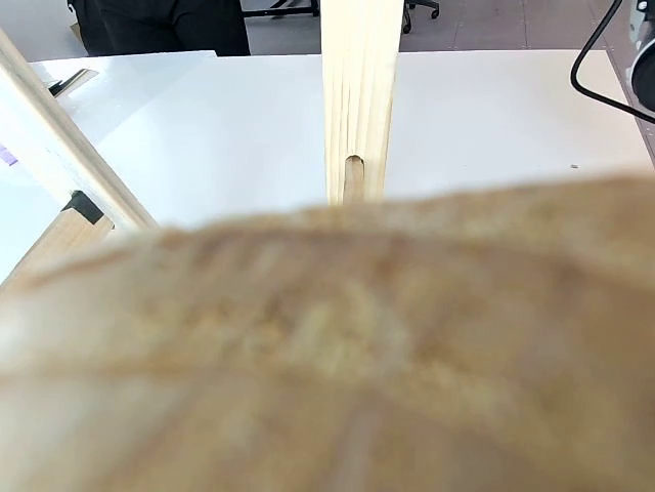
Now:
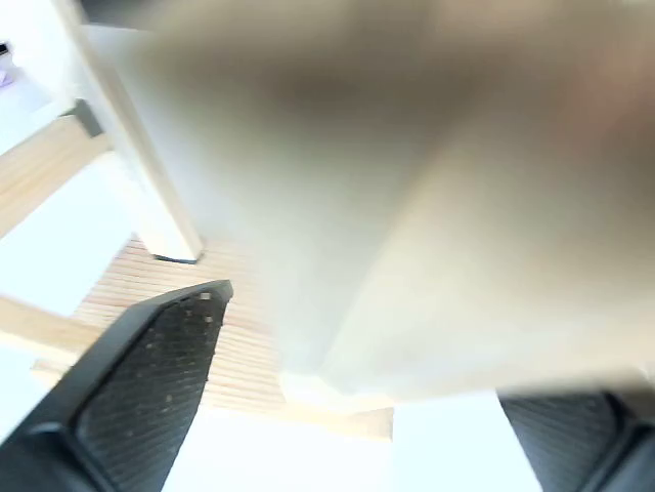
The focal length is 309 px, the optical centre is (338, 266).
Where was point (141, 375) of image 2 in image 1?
on the gripper
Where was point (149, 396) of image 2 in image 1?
on the gripper
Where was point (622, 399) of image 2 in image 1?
on the gripper
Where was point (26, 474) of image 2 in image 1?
on the gripper
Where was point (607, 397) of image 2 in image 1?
on the gripper
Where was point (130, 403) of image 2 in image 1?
on the gripper
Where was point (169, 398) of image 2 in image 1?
on the gripper
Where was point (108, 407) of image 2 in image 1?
on the gripper
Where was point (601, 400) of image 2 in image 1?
on the gripper
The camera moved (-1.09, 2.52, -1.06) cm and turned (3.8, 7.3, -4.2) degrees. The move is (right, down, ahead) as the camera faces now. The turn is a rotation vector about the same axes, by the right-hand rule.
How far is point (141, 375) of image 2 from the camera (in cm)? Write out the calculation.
Same point in image 1: it moves with the camera, so can't triangulate
Depth by eye ≈ 6.2 cm
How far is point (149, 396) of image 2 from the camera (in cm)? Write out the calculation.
Same point in image 1: it moves with the camera, so can't triangulate
Depth by eye ≈ 6.4 cm
